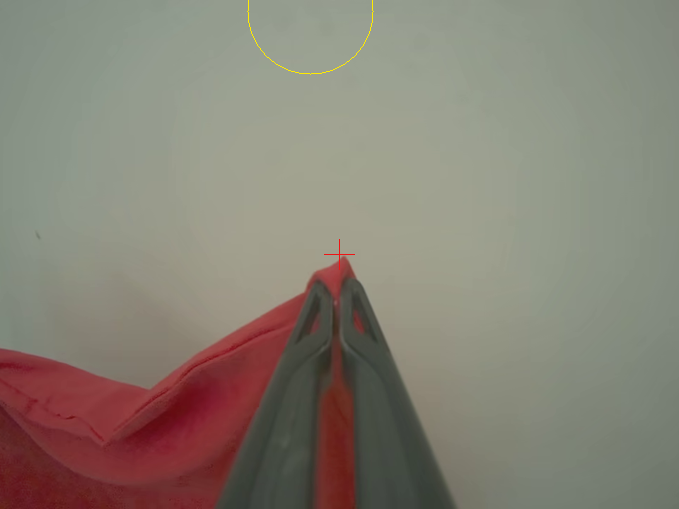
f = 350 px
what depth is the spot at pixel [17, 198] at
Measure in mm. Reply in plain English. The spot at pixel [17, 198] has a depth from the camera of 364 mm.
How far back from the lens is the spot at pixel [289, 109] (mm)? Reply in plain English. Seen from the camera, the spot at pixel [289, 109] lies at a depth of 269 mm.
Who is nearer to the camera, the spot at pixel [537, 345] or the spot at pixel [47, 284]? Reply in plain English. For the spot at pixel [537, 345] versus the spot at pixel [47, 284], closer to the camera is the spot at pixel [537, 345].
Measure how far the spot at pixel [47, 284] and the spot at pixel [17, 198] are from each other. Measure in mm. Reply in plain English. Straight-line distance, the spot at pixel [47, 284] to the spot at pixel [17, 198]: 94 mm.
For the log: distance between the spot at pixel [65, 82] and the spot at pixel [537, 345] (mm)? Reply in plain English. The spot at pixel [537, 345] lies at a distance from the spot at pixel [65, 82] of about 461 mm.
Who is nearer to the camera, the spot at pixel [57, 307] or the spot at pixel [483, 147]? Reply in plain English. Between the spot at pixel [57, 307] and the spot at pixel [483, 147], the one that comes first in depth is the spot at pixel [483, 147].
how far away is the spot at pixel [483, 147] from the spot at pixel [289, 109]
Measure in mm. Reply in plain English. Going straight from the spot at pixel [289, 109] to the spot at pixel [483, 147] covers 144 mm.
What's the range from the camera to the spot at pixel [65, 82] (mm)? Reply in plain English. The spot at pixel [65, 82] appears at a camera distance of 320 mm.
